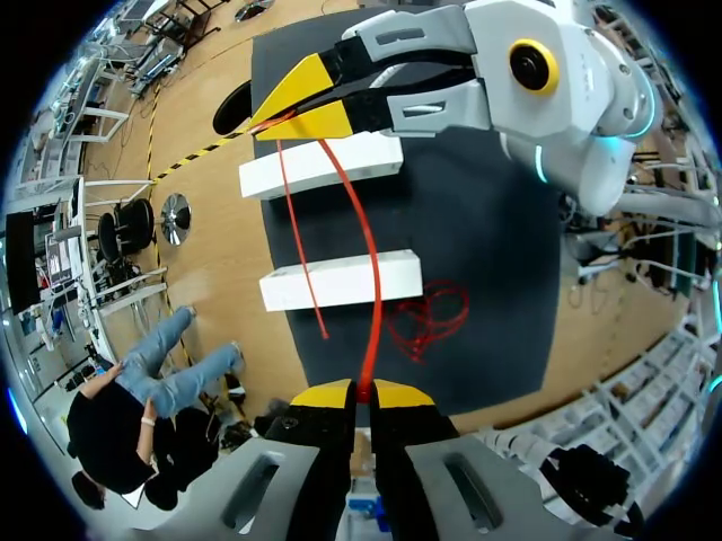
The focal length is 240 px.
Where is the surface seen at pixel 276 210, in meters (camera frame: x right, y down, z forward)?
(-0.192, -0.148, 0.475)

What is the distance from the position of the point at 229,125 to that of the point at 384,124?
2.682ft

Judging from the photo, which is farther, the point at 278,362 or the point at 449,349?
the point at 278,362

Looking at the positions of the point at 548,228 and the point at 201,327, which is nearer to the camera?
the point at 548,228

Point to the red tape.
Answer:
[376,327]

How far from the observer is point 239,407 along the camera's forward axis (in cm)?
165.0

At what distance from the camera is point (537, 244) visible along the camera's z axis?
45.3cm

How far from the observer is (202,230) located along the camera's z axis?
1294 mm

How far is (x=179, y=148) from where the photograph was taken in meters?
1.146

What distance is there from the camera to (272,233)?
488 millimetres

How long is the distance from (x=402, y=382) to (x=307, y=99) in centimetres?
59.9

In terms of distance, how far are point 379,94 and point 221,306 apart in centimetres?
167.8

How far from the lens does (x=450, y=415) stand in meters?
0.586

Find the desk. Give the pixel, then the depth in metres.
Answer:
(485, 225), 0.456 metres

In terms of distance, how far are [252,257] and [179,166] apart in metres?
0.954

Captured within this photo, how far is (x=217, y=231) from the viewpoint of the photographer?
1291mm

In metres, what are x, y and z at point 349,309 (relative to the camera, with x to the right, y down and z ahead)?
(-0.037, 0.067, 0.519)

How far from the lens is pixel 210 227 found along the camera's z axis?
1285mm

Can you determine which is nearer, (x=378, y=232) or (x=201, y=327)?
(x=378, y=232)
